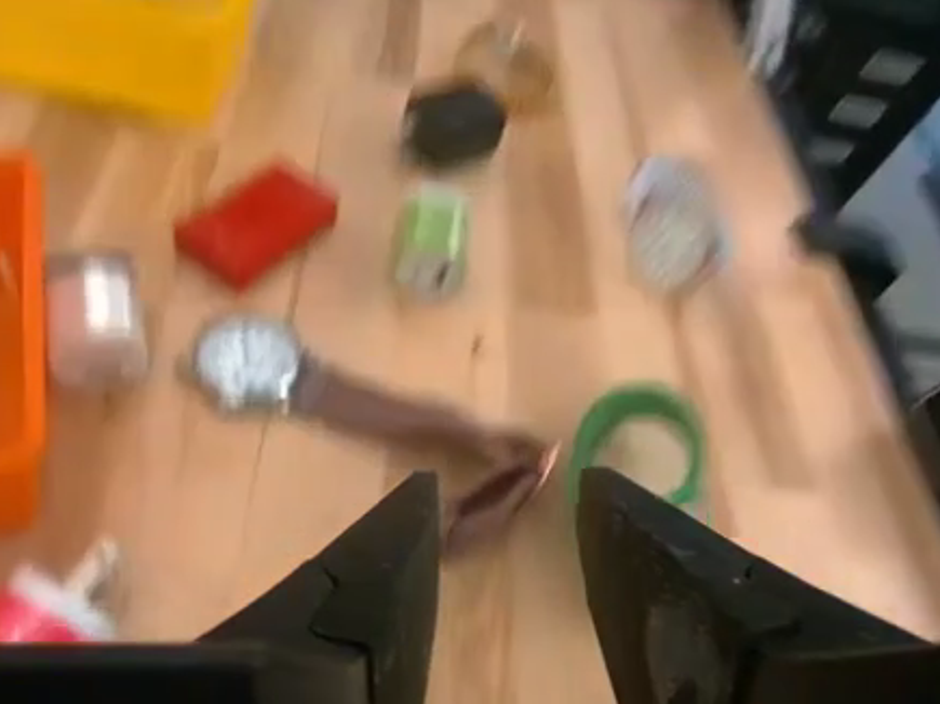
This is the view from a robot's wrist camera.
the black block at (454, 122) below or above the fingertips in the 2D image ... Above
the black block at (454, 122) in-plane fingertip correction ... Left: 1.0 centimetres / up: 5.8 centimetres
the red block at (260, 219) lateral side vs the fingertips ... Left
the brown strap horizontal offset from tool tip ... Left: 8.4 centimetres
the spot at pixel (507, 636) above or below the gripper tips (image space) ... Below
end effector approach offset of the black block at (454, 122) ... 24.9 centimetres
